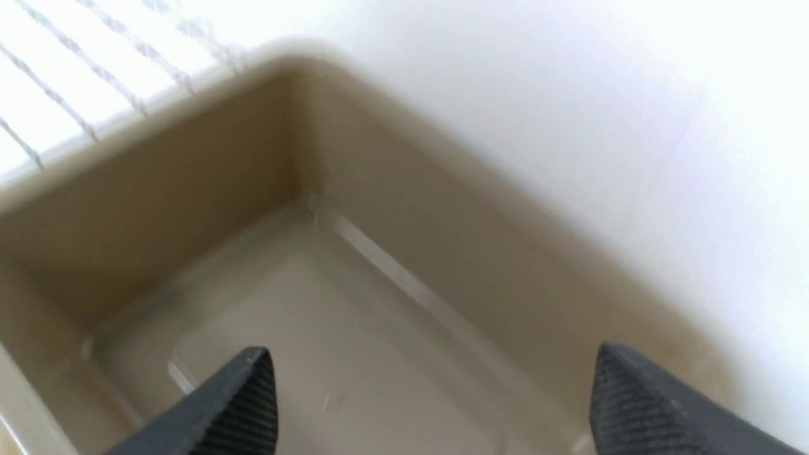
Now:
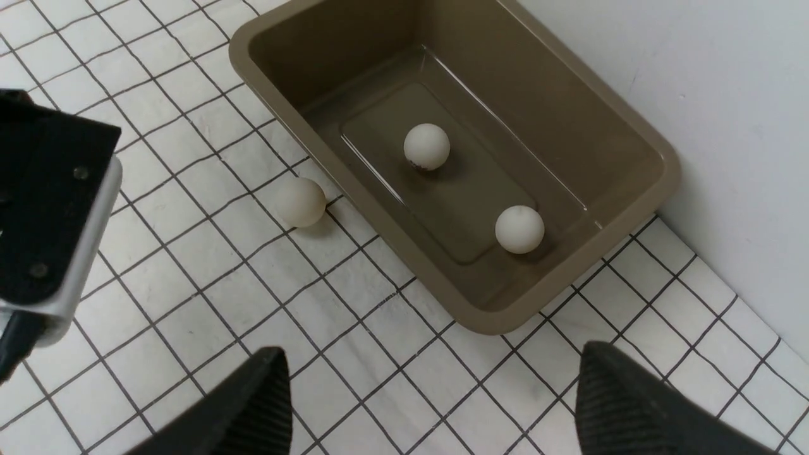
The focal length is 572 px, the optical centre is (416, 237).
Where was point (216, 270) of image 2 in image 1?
out of view
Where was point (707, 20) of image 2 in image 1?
[737, 121]
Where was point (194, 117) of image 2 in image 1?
out of view
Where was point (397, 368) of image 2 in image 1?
out of view
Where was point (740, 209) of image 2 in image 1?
out of view
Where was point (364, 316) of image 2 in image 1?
out of view
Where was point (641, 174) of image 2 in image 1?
hidden
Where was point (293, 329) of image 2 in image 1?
out of view
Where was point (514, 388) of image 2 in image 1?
out of view
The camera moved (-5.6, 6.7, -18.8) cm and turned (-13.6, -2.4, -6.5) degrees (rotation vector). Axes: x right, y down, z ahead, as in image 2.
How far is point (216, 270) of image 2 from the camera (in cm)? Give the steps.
Match in image 1: out of view, so can't triangulate
Depth by eye ~ 44.7 cm
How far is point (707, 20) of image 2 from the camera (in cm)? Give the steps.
Match in image 1: (737, 121)
Lens distortion: small
Without the rotation = (737, 121) rotated by (13.6, 2.4, 6.5) degrees = (815, 9)
Parallax in x = 815 - 707 = 108 px
Pixels from centre = 815 - 416 = 399 px
Depth = (focal length * move right - pixels from centre * move ahead) / parallax = (572 * (-5.6) - 399 * (-18.8)) / 108 = (-3203.2 - (-7501.2)) / 108 = 4298 / 108 = 39.8 cm
